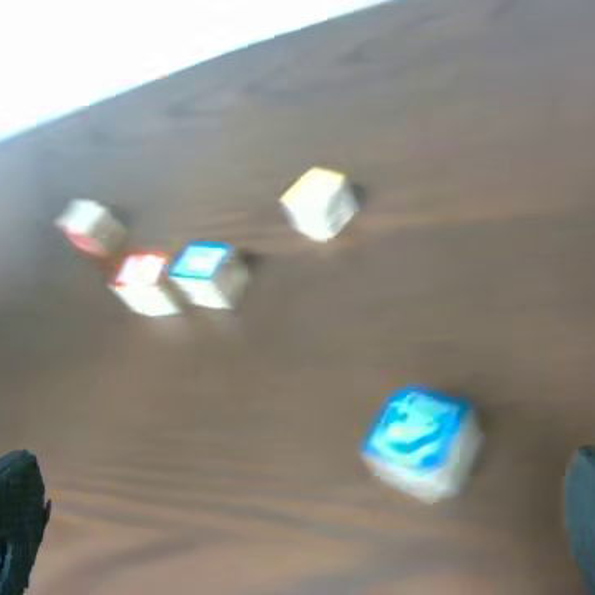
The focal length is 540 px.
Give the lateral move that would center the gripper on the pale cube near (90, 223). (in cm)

16.8 centimeters left

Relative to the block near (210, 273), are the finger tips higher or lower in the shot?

lower

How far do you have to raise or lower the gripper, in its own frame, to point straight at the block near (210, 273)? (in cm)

5.3 centimeters down

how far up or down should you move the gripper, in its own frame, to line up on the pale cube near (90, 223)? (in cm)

5.5 centimeters down

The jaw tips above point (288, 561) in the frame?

yes

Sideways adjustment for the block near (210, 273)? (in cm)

5.4 centimeters left

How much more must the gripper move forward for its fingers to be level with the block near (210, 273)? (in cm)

~23.3 centimeters

